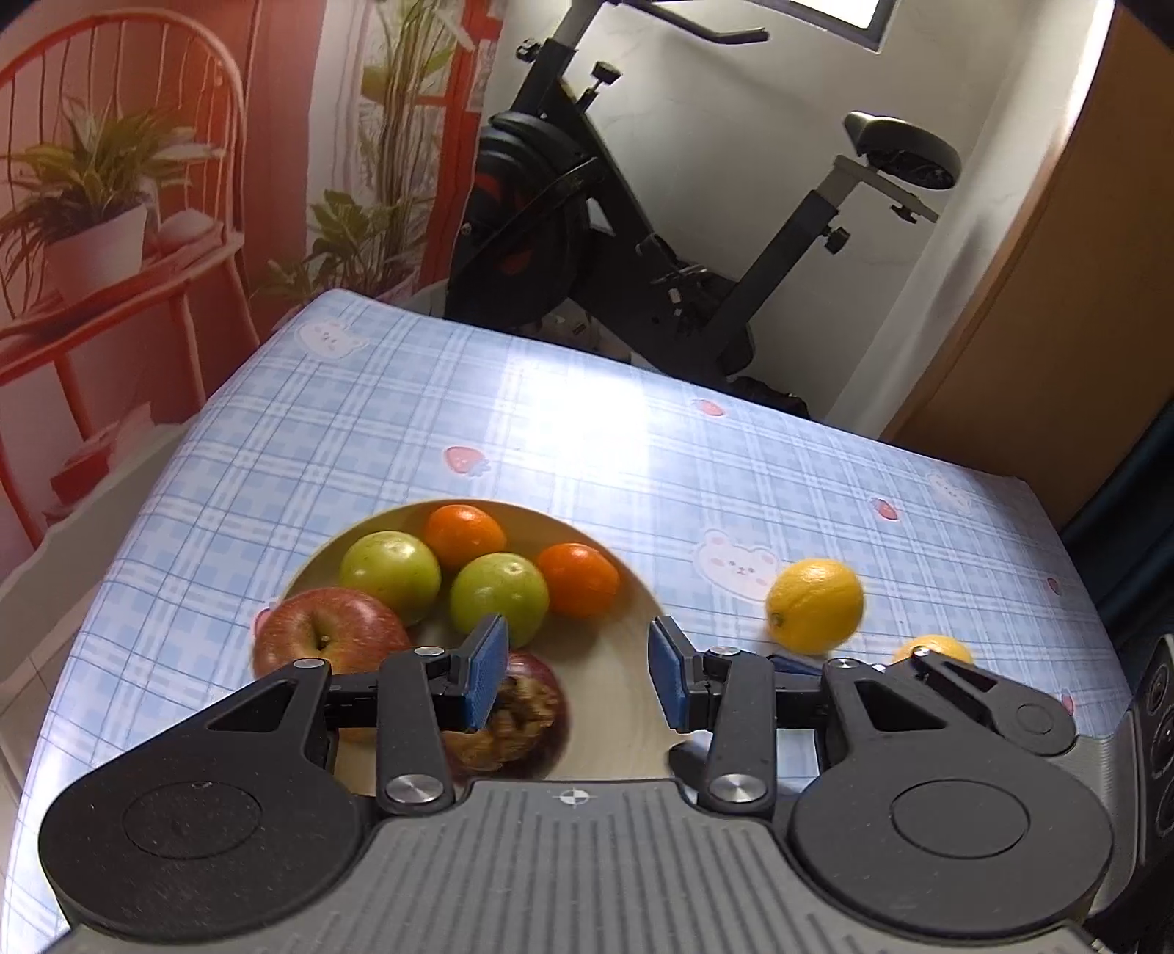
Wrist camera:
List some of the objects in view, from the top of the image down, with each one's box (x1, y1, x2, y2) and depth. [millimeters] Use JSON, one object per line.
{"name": "black exercise bike", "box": [445, 0, 960, 405], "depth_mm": 987}
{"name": "potted green plant", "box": [257, 189, 411, 307], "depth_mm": 764}
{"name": "round beige plate", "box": [284, 499, 683, 794], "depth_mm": 240}
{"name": "orange fruit", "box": [421, 504, 506, 572], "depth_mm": 255}
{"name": "green apple", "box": [339, 531, 442, 625], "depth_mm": 227}
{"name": "orange fruit", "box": [535, 542, 620, 618], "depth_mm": 263}
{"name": "green apple", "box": [450, 553, 549, 648], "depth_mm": 231}
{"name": "yellow lemon", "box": [765, 558, 864, 655], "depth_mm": 268}
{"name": "red apple", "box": [252, 586, 411, 677], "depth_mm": 185}
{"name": "yellow lemon", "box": [892, 634, 974, 664], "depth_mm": 262}

